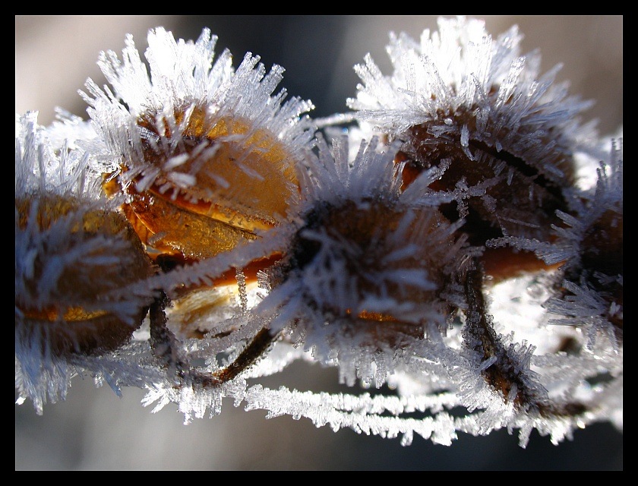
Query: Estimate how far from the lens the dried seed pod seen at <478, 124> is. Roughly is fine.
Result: 4 cm
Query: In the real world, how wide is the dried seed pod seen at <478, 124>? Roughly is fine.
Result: 1 cm
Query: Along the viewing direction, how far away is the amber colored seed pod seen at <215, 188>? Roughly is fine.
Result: 3 cm
